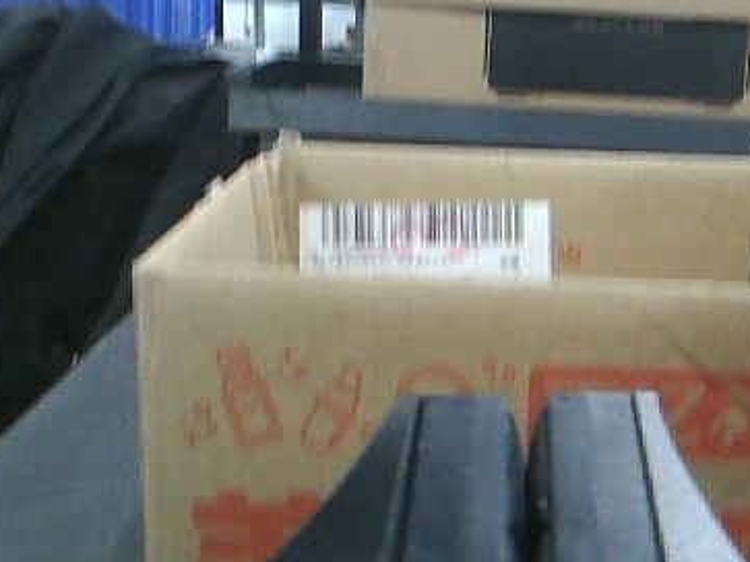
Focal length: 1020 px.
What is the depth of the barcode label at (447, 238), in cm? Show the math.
Actual size ~ 9.6 cm
Endpoints: (302, 238), (550, 238)
Apparent size = 550 - 302 = 248 px
Distance = focal length * actual size / apparent size = 1020 * 9.6 / 248 = 39.5 cm
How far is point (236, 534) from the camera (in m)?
0.268
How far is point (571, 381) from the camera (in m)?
0.255
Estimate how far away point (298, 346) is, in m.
0.255
